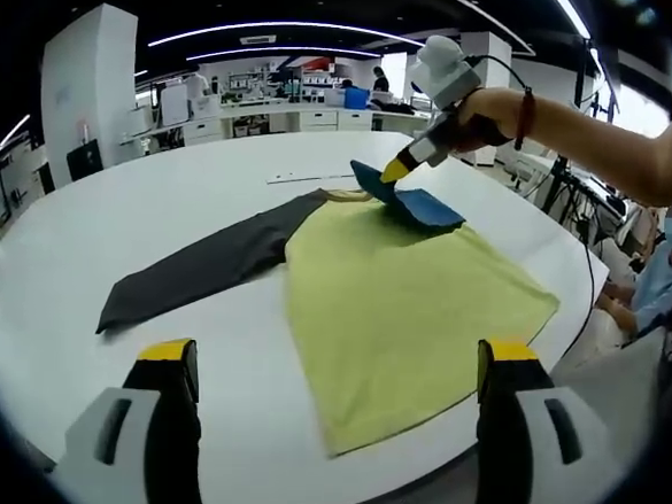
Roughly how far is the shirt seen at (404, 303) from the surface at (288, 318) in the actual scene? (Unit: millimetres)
Approximately 131 millimetres.
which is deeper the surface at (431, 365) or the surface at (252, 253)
The surface at (252, 253).
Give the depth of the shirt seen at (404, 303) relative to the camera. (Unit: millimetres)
Approximately 268 millimetres.
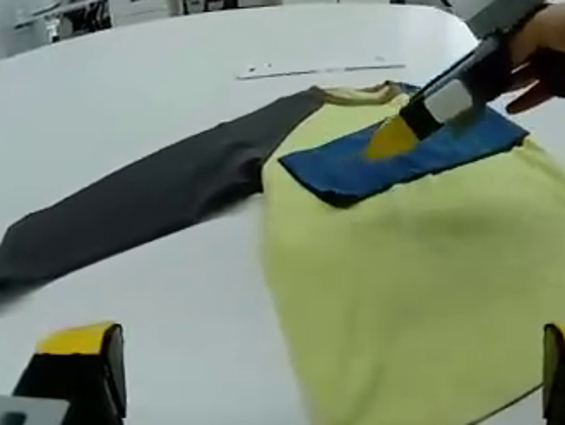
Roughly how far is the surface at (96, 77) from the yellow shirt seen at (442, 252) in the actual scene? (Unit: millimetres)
Approximately 652 millimetres.
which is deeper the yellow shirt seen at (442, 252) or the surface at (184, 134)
The surface at (184, 134).
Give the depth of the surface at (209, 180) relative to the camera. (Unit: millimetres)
Approximately 336 millimetres.
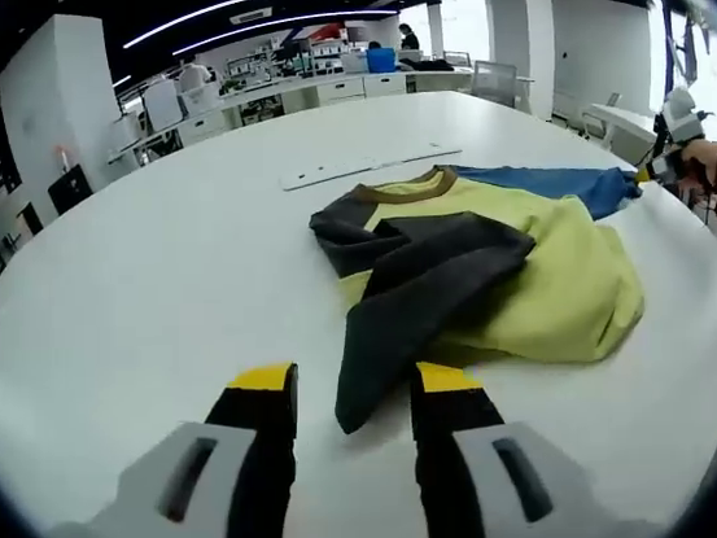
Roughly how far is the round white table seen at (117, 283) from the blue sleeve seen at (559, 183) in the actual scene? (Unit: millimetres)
Approximately 618 millimetres.
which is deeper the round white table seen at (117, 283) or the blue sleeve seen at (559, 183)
The blue sleeve.
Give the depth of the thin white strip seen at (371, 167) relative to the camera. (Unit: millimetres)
Approximately 372 millimetres.
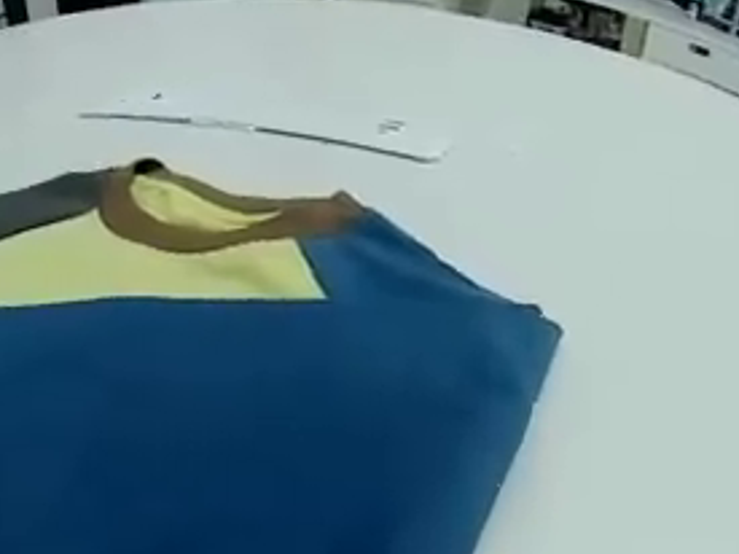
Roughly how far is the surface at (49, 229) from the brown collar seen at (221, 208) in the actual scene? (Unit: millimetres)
Approximately 95 millimetres.
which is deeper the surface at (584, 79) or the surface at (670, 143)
The surface at (584, 79).
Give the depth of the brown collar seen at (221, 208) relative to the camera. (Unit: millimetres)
Approximately 278 millimetres.
